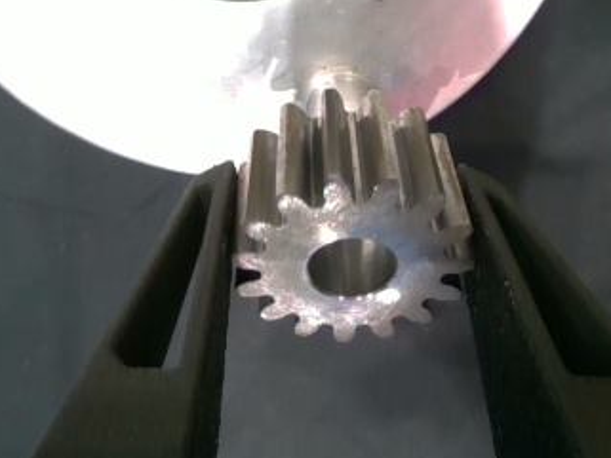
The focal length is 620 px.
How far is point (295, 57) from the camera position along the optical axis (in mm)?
135

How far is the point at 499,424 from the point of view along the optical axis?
3.77 inches

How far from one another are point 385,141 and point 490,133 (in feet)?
0.208

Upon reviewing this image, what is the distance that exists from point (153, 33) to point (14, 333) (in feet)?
0.362

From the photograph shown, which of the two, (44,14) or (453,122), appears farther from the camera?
(453,122)

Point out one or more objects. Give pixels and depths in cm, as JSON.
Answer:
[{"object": "shiny silver plate", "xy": [158, 73], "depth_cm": 13.4}, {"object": "smaller gear", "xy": [347, 234], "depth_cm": 10.4}]

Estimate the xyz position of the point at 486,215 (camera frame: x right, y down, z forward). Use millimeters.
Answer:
(30, -2, 104)

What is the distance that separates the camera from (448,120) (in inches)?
6.07

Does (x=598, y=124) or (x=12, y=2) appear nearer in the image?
(x=12, y=2)

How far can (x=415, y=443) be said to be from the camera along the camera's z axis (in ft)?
0.778

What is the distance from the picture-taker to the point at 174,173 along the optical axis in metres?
0.158

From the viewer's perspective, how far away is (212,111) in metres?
0.141

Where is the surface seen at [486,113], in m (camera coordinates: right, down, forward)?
(0.045, -0.029, 0.154)

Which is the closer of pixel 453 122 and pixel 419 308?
pixel 419 308

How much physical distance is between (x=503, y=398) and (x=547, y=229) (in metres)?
0.098

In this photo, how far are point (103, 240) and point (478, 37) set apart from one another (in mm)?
110

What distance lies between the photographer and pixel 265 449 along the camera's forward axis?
235 mm

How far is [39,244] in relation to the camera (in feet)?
0.553
